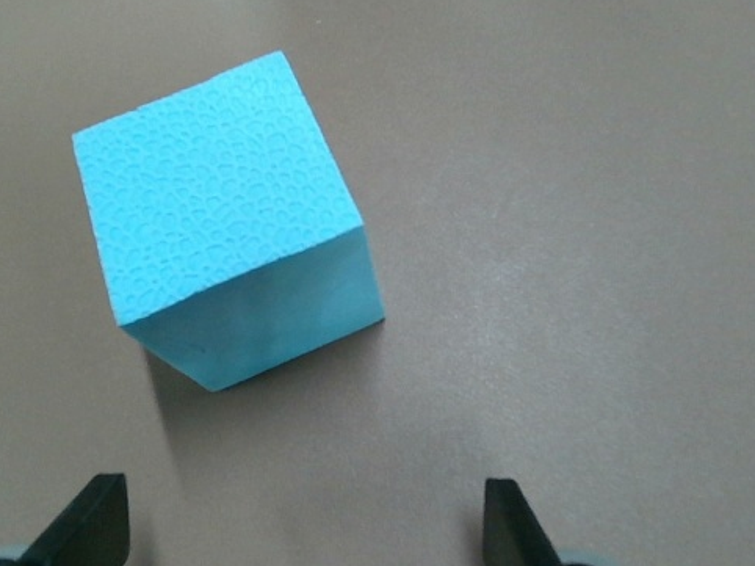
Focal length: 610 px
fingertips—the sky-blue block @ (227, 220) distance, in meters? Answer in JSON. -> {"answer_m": 0.077}
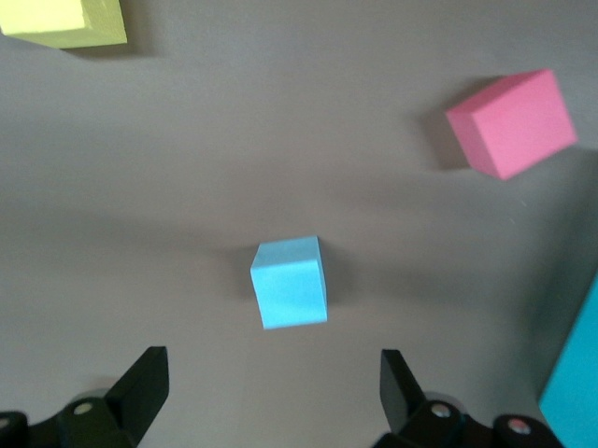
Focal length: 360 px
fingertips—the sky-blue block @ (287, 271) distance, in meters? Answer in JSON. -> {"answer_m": 0.145}
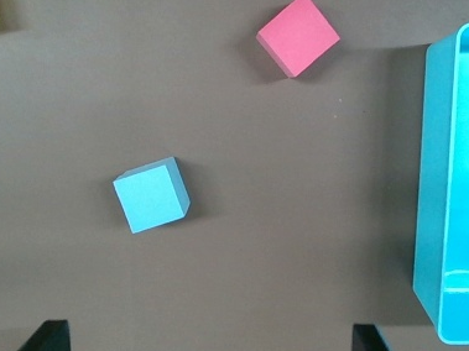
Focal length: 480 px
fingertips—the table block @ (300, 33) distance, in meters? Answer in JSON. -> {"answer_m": 0.371}
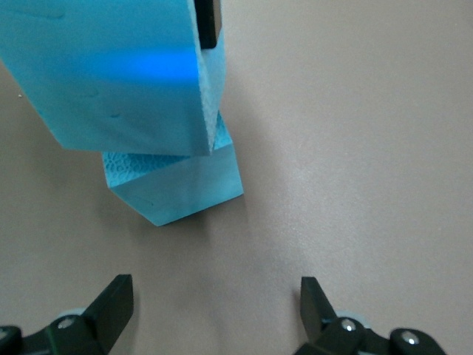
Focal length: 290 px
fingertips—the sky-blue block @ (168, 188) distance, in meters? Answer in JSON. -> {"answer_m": 0.062}
